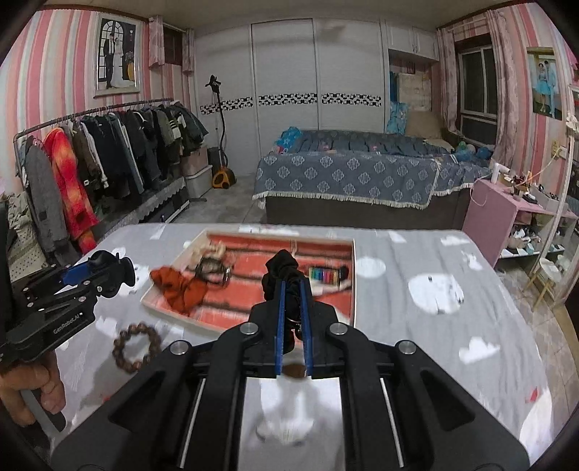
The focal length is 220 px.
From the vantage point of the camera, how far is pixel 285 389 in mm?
214

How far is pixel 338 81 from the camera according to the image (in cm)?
266.5

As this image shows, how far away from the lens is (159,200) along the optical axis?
2008 mm

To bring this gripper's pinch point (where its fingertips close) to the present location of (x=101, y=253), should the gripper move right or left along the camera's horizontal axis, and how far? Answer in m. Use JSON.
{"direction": "left", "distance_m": 0.191}

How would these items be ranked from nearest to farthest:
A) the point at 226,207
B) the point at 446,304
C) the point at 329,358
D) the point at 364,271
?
the point at 329,358, the point at 446,304, the point at 364,271, the point at 226,207

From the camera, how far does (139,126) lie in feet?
4.64

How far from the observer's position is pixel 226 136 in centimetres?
323.6

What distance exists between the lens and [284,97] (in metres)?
2.89

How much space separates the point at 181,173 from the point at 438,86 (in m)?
3.96

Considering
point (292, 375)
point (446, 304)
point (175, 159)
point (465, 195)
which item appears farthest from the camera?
point (175, 159)

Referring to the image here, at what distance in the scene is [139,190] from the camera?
1527mm

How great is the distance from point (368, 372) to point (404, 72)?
3972 millimetres

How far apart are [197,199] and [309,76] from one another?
7.720 ft

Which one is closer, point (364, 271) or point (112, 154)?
point (364, 271)

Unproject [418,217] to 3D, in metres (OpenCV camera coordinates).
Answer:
(0.970, -0.100, 1.481)

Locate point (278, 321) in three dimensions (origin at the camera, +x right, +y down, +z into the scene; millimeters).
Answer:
(-4, 36, 83)

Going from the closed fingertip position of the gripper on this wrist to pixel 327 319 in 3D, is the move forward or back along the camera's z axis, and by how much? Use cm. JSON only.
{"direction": "back", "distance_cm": 4.4}

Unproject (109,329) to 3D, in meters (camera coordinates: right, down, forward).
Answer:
(-0.315, 0.174, 0.269)

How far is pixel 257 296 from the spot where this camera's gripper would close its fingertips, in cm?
23.7

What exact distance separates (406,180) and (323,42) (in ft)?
8.51

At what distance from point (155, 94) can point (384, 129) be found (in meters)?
3.27

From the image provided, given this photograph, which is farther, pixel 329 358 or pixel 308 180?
pixel 308 180

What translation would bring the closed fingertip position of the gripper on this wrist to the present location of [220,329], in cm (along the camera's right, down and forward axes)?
(-8.9, 9.1, 12.9)

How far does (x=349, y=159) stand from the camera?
1350 mm

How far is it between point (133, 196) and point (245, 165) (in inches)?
85.47

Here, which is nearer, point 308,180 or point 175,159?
point 308,180

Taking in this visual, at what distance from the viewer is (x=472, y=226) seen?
131.4 cm
